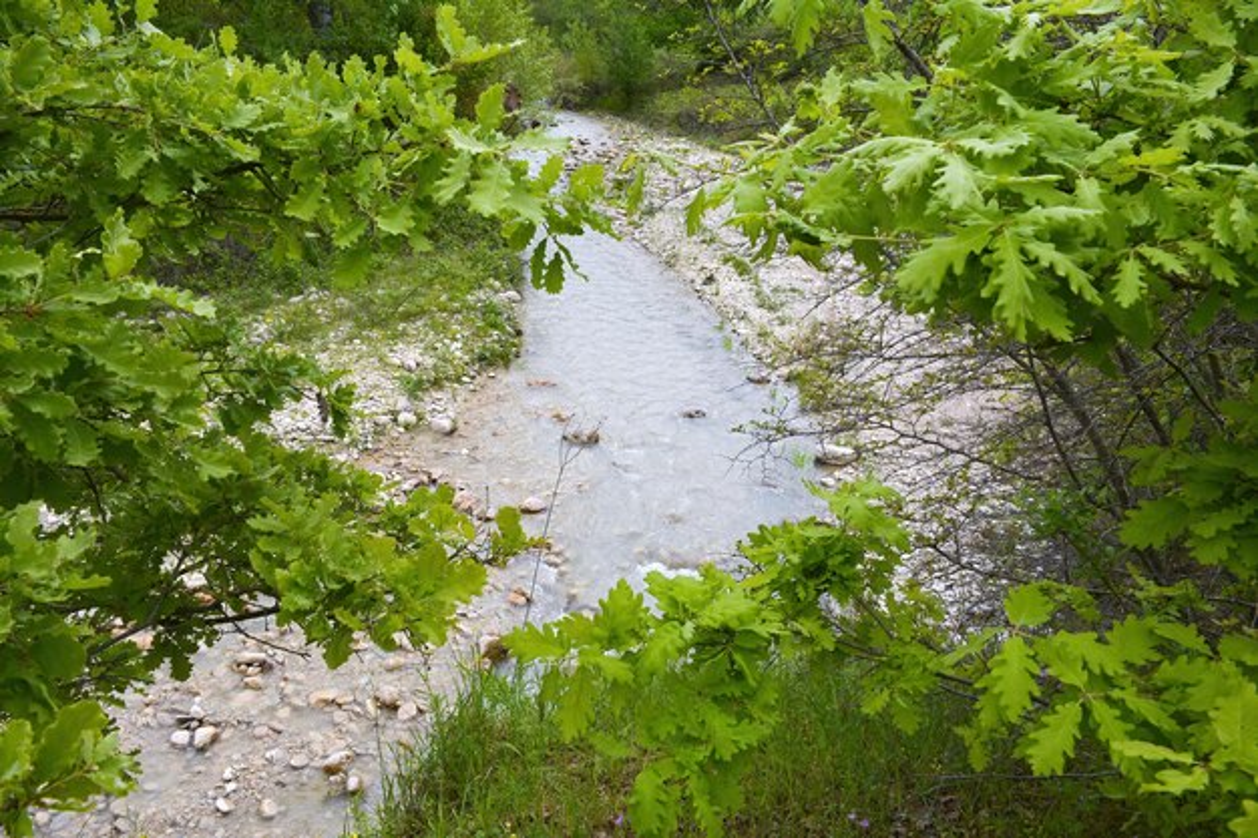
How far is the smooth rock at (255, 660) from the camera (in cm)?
518.0
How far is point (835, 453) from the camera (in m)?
7.41
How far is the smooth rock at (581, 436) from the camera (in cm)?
791.8
